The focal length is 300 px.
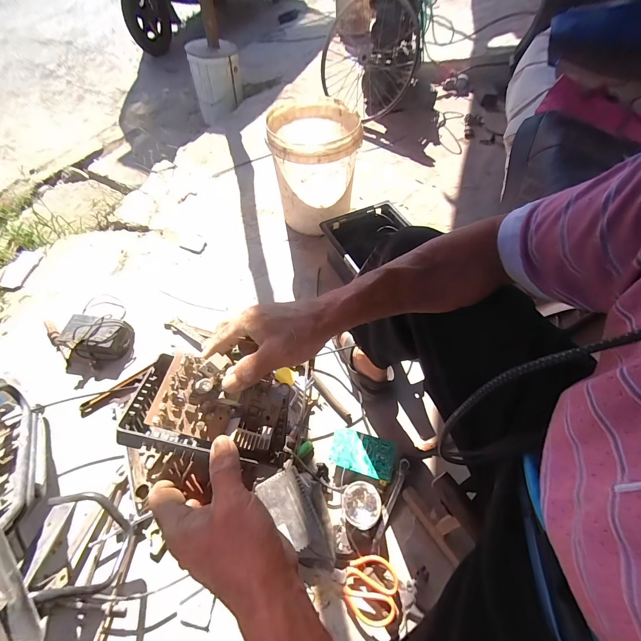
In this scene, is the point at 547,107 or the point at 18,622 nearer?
the point at 18,622

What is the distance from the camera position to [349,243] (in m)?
1.041

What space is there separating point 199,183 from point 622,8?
2.000m

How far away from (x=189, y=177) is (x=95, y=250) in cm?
53.9

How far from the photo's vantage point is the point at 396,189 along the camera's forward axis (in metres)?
1.345

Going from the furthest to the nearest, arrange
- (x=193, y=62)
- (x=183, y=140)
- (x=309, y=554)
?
(x=183, y=140)
(x=193, y=62)
(x=309, y=554)

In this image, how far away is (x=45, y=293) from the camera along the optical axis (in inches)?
40.73

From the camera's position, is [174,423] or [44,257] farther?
[44,257]

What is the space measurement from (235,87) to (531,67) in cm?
151.3

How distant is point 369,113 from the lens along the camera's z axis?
1718 millimetres

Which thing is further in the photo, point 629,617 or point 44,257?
point 44,257

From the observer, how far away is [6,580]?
41.4cm

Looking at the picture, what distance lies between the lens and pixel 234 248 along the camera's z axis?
1166 mm

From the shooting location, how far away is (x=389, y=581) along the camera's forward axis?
622 mm

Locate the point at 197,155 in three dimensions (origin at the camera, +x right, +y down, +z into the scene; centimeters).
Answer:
(-60.5, -81.2, 148.6)

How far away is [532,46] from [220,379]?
2166 millimetres

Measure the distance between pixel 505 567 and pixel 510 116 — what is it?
64.35 inches

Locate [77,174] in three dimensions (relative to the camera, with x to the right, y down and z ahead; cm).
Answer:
(-138.7, -83.5, 171.8)

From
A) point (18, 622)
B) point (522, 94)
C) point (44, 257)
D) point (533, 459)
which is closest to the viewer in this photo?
point (533, 459)

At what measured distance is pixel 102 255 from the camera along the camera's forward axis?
1.174m

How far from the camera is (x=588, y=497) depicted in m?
0.227

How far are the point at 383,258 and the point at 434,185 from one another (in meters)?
1.158

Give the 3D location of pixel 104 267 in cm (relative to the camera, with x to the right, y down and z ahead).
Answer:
(-81.1, -20.0, 113.1)
